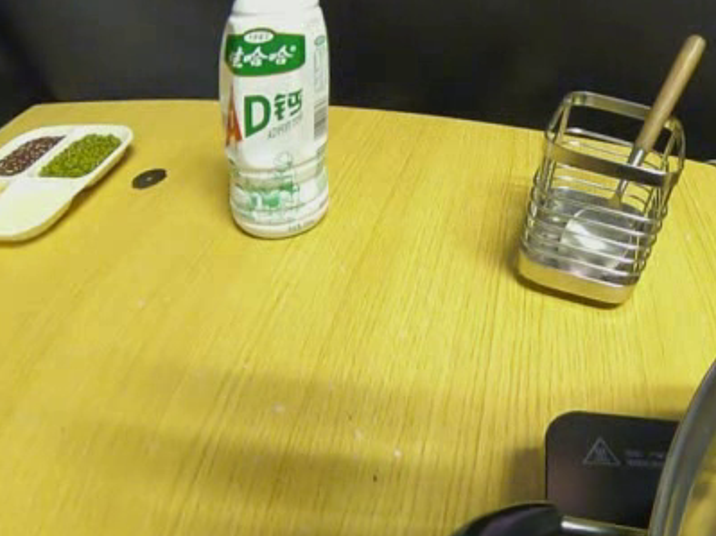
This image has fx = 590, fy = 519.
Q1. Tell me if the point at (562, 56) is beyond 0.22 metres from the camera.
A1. yes

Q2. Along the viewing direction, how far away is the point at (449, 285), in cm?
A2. 33.0 centimetres

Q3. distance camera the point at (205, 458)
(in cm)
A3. 24.3 centimetres

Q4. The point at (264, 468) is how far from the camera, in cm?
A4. 23.7 centimetres

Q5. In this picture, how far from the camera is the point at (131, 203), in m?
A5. 0.422 metres

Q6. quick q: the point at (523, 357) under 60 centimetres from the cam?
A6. yes

